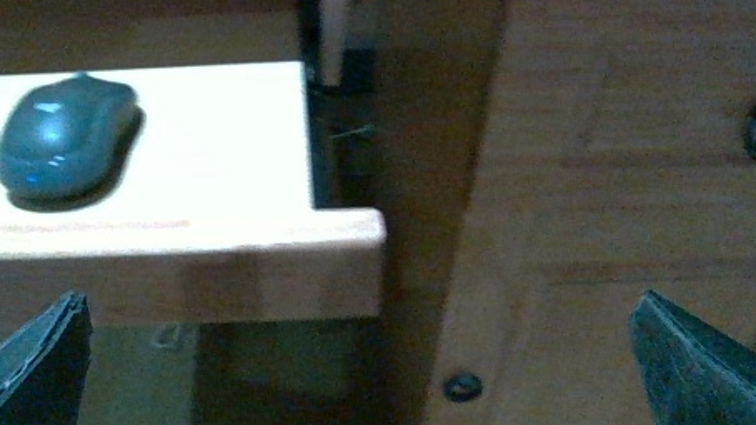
> How wide is the mouse seen at (69, 137), so I know how far to open the claw, in millimetres? Tell me briefly.
Somewhere near 54 millimetres.
> Could you figure out which of the pull-out shelf seen at (202, 245) and the mouse seen at (69, 137) is farther away? Tell me briefly.
The mouse, it's more distant.
